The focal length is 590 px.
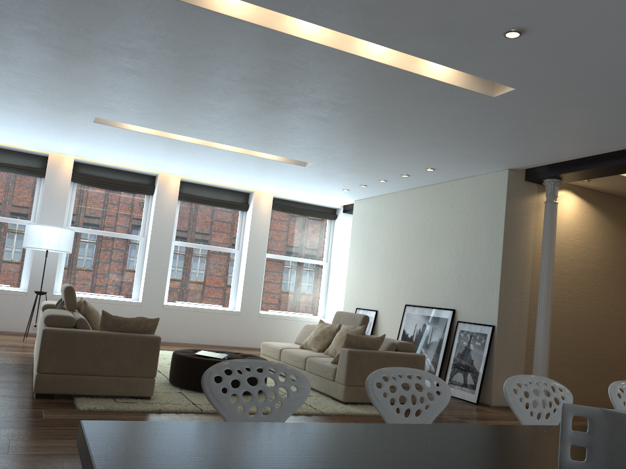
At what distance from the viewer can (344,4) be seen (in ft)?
12.5

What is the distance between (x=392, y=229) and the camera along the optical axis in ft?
32.2

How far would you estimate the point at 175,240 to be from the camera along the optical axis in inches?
434

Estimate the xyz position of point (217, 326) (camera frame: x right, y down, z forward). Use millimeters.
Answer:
(-1779, 1711, 10904)

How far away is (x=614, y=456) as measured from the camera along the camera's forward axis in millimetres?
1444

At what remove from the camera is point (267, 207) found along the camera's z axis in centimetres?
1145

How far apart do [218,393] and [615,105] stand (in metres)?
4.48

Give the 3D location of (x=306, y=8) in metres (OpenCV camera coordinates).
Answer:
(-0.05, -1.51, 3.91)

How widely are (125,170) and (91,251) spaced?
1.57m

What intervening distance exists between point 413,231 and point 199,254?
4.24 metres

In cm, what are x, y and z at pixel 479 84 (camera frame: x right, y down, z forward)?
(144, -130, 509)

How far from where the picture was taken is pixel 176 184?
35.1ft

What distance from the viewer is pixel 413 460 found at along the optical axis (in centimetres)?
142

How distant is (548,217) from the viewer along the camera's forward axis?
24.3 feet

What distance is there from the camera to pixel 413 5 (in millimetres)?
3722

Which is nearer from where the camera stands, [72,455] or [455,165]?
[72,455]

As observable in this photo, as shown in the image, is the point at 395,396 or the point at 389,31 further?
the point at 389,31

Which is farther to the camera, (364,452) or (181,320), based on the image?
(181,320)

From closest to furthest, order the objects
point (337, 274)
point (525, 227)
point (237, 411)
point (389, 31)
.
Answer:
point (237, 411) → point (389, 31) → point (525, 227) → point (337, 274)

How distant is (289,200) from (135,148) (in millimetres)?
3999

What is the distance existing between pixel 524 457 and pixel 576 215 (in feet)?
23.5

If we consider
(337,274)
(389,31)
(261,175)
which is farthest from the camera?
(337,274)

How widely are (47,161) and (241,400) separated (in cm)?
922
